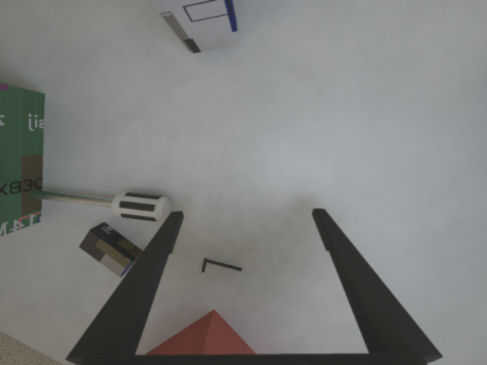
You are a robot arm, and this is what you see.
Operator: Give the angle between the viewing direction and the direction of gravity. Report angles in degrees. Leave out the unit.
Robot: 13
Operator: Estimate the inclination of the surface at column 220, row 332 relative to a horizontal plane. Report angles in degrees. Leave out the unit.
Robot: 90
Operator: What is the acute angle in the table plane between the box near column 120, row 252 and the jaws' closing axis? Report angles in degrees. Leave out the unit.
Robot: 41
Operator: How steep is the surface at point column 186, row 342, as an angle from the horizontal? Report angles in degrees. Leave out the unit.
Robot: 90
